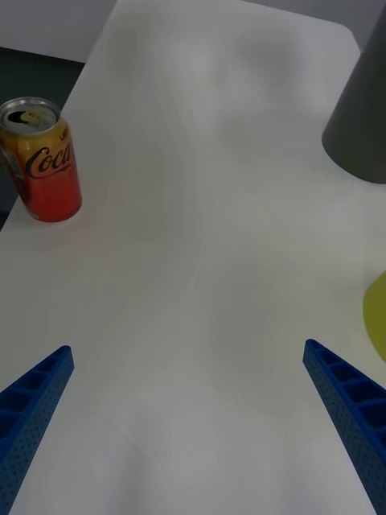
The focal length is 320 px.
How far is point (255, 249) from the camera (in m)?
0.412
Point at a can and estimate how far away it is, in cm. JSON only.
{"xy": [39, 162], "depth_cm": 29.7}
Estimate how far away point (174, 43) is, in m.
0.661
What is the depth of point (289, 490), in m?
0.280
